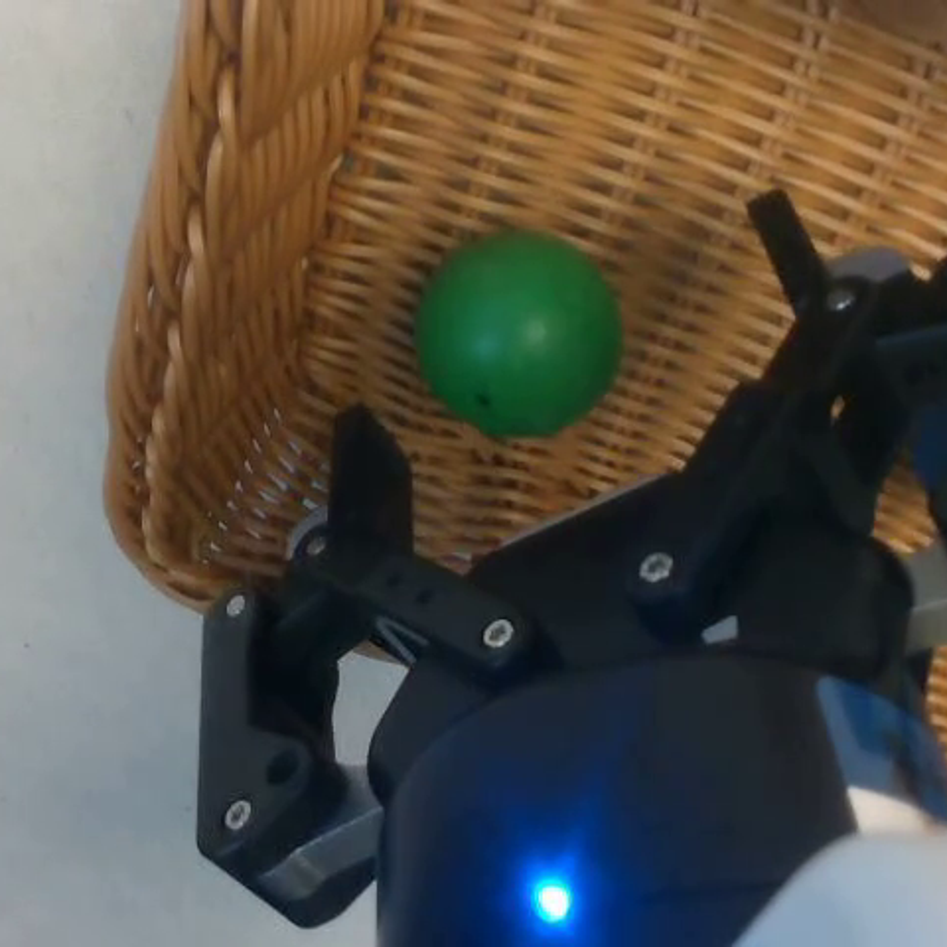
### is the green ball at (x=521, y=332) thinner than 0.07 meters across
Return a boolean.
true

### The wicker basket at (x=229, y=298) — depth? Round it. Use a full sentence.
The depth at the wicker basket at (x=229, y=298) is 0.24 meters.

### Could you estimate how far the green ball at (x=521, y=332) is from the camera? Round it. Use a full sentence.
The range from the camera to the green ball at (x=521, y=332) is 0.25 meters.

